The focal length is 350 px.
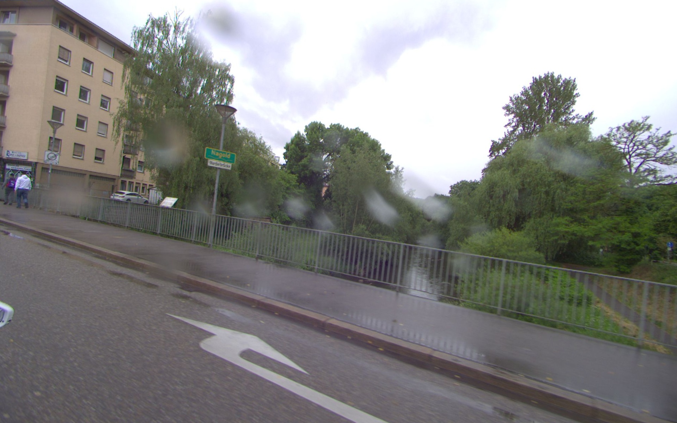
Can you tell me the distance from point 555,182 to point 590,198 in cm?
639

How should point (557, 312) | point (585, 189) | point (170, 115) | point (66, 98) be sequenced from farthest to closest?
point (585, 189), point (66, 98), point (170, 115), point (557, 312)

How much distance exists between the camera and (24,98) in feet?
108

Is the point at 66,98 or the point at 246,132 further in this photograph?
the point at 246,132

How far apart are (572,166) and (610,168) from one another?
4102 millimetres

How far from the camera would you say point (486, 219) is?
4828 cm

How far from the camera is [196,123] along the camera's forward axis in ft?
98.0

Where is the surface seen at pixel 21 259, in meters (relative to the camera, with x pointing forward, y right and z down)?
(6.63, -6.07, 0.71)

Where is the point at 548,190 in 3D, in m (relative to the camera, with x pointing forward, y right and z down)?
(43.12, 25.90, -3.69)

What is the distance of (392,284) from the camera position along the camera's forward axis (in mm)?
7626

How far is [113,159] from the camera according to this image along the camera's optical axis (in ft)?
134

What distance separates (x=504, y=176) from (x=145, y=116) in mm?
42343

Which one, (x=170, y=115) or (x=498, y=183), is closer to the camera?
(x=170, y=115)

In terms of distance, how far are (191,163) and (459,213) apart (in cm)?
3457

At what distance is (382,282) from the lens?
764 centimetres

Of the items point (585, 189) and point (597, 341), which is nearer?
point (597, 341)

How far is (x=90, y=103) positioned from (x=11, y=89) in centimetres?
619

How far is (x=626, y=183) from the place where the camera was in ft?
144

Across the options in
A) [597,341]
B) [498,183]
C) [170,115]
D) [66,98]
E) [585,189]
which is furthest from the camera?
[498,183]

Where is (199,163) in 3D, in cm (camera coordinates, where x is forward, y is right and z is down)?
(3022, -1226, -483)

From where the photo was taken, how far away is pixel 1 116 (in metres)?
33.2

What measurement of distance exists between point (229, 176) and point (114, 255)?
84.1 feet

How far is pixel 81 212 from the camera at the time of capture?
49.5ft
